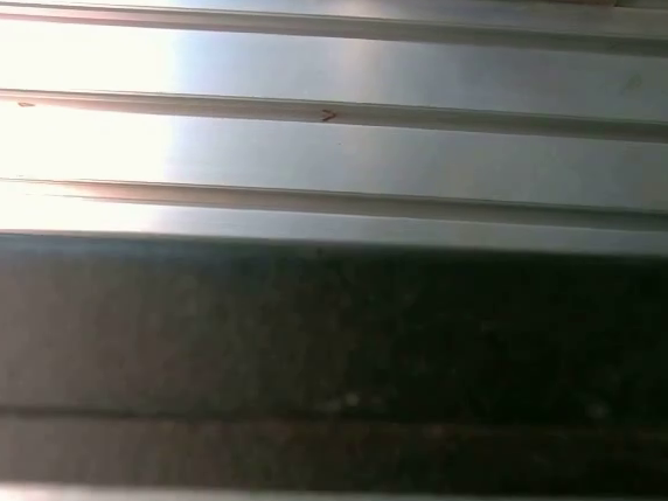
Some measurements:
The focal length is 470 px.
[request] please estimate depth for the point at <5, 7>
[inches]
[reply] The point at <5, 7> sits about 8.2 inches away.
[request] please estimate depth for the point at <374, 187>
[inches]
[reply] The point at <374, 187> sits about 7.5 inches away.
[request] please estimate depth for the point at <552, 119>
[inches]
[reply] The point at <552, 119> sits about 7.8 inches away.
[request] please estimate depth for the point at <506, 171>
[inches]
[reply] The point at <506, 171> sits about 7.5 inches away.
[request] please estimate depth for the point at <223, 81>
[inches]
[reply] The point at <223, 81> sits about 8.0 inches away.
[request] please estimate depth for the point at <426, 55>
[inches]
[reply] The point at <426, 55> sits about 8.0 inches away.
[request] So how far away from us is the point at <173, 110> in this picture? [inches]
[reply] 7.9 inches, roughly.
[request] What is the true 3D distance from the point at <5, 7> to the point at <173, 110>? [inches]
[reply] About 3.6 inches apart.
